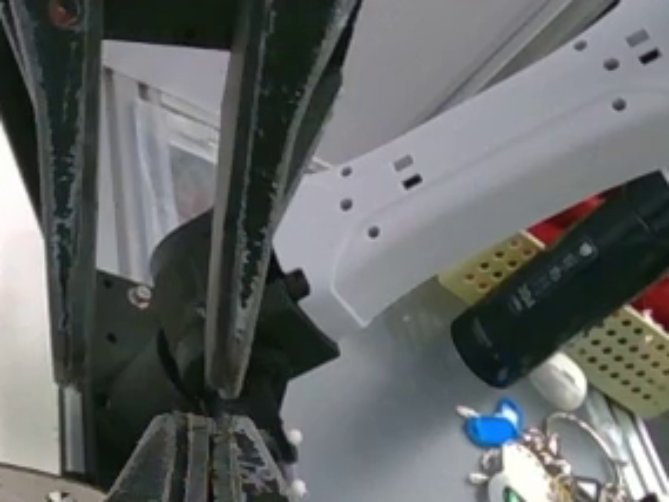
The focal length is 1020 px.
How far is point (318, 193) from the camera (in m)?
0.474
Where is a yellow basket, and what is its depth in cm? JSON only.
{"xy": [627, 353], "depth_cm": 85.2}
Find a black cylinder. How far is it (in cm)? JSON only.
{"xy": [660, 212], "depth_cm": 68.0}
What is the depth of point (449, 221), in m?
0.440
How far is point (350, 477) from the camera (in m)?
0.629
